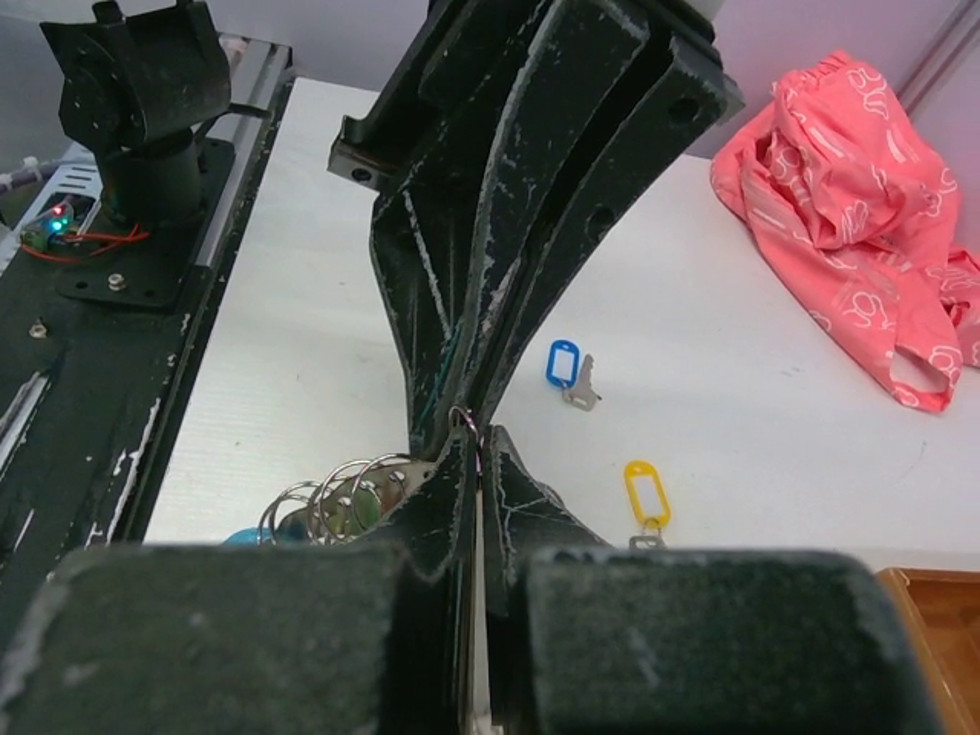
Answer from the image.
If this photo were turned upside down, which would then appear higher in it: the blue tag located at x=562, y=359 or the yellow-tagged key located at x=645, y=486?

The yellow-tagged key

If a vertical line through the gripper splits the frame and I delete the piece lacking the yellow-tagged key located at x=645, y=486, is it the right or left piece that gets deleted?

Left

If you pan a magnifier downward starting at the photo's top edge, which of the yellow-tagged key located at x=645, y=486 or the blue tag located at x=562, y=359 does it pass over first?

The blue tag

